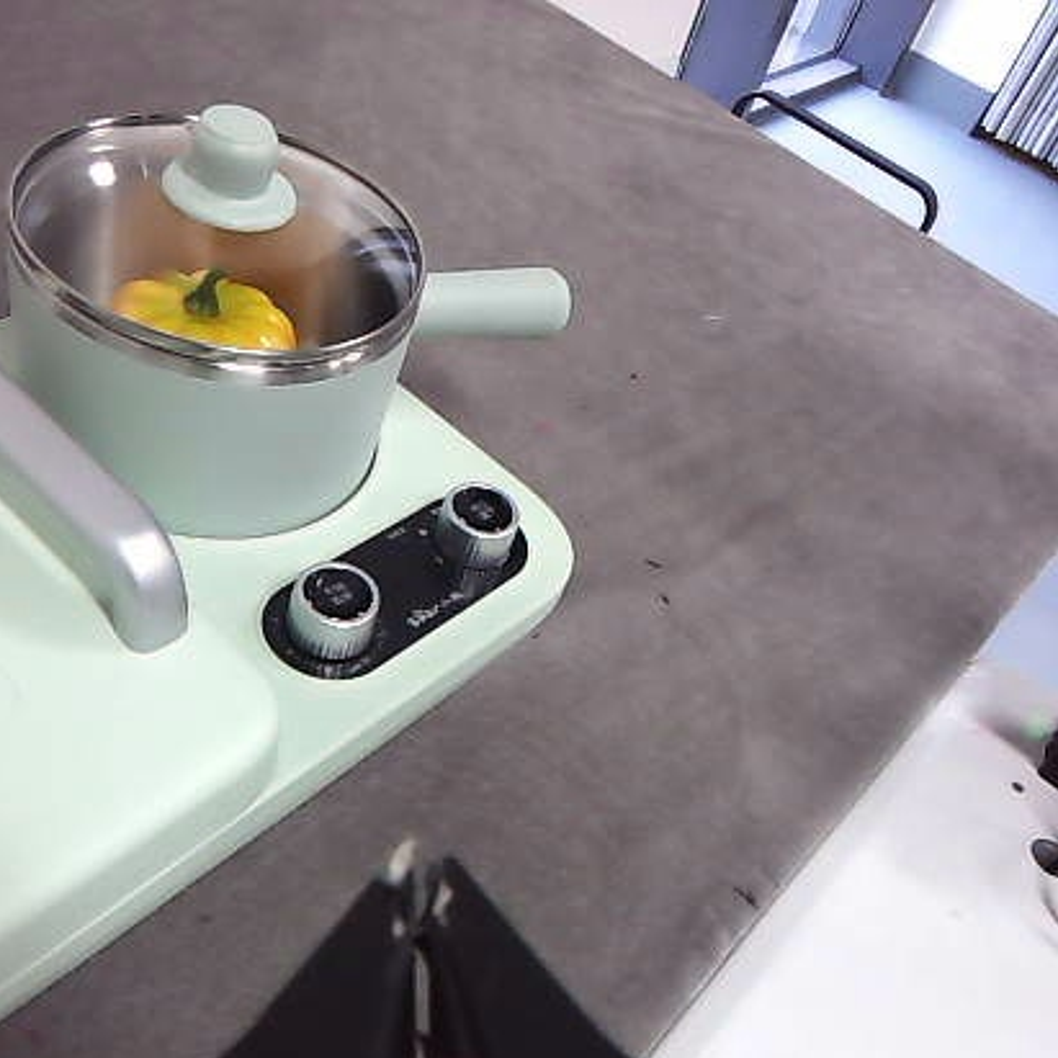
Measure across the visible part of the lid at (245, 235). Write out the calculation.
True size ≈ 15.2 cm
Opposite edges: (11, 235), (415, 235)
Size in pixels = 415 - 11 = 404 px
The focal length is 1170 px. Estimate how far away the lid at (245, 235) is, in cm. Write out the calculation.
Depth = focal length · true size / size in pixels = 1170 · 15.2 / 404 = 44.0 cm
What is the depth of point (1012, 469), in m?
0.73
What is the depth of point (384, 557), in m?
0.47
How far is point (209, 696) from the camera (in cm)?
37.6
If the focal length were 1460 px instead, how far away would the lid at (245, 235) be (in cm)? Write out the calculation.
Depth = focal length · true size / size in pixels = 1460 · 15.2 / 404 = 54.9 cm
